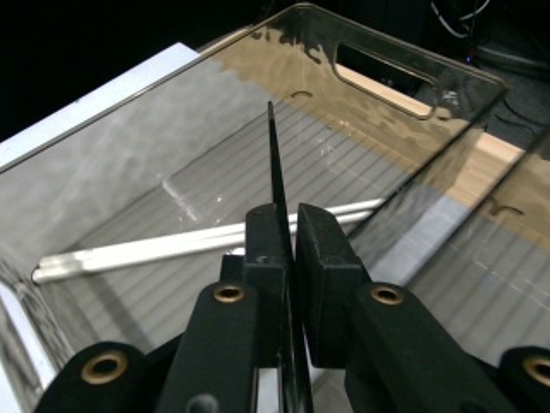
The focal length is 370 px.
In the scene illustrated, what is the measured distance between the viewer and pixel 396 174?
0.263 m

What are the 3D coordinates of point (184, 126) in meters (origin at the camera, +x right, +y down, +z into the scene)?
(-0.063, -0.056, 0.257)

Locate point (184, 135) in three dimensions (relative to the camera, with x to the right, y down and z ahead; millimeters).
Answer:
(-64, -51, 262)

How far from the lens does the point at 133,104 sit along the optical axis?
218mm

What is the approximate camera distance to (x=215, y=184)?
26.7cm

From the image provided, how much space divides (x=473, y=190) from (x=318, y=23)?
0.157m

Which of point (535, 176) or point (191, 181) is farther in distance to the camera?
point (191, 181)

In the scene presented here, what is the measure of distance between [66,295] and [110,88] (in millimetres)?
213

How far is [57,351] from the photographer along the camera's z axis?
0.181 metres

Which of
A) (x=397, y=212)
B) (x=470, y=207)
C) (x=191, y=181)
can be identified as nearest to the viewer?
(x=397, y=212)

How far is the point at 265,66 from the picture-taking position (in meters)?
0.282

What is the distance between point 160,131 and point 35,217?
93mm

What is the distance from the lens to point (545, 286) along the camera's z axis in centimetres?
21.5

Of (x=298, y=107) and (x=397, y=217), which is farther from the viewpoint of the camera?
(x=298, y=107)

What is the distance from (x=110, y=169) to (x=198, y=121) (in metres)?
0.070

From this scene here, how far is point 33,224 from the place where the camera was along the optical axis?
21.5 cm

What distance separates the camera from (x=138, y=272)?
0.743 feet

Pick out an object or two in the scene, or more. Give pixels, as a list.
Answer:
- thin black stick (274, 155)
